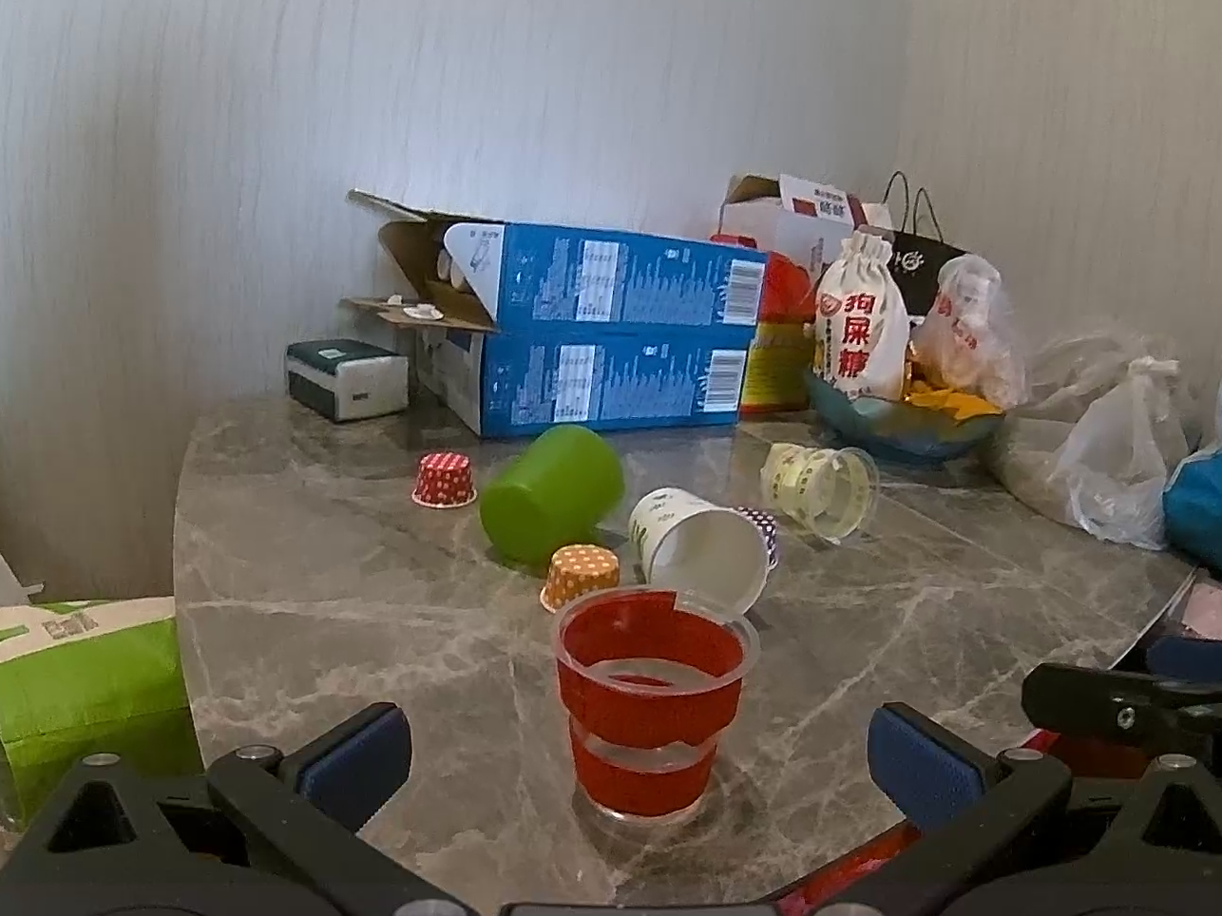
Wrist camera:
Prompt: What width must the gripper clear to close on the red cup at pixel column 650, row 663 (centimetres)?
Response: Side to side, the width of the red cup at pixel column 650, row 663 is about 6.2 centimetres.

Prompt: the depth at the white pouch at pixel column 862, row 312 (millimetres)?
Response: Relative to the camera, the white pouch at pixel column 862, row 312 sits at a depth of 709 millimetres.

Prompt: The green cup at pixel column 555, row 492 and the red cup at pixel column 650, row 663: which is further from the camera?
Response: In this photo, of the green cup at pixel column 555, row 492 and the red cup at pixel column 650, row 663, the more distant one is the green cup.

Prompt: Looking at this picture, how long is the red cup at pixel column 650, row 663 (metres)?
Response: At its longest, the red cup at pixel column 650, row 663 measures roughly 0.091 metres.

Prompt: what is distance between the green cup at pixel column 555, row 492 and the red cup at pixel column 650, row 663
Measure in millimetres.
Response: The direct distance between the green cup at pixel column 555, row 492 and the red cup at pixel column 650, row 663 works out to 180 millimetres.

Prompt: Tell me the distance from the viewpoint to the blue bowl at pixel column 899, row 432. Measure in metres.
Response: The z-distance from the camera to the blue bowl at pixel column 899, row 432 is 0.711 metres.

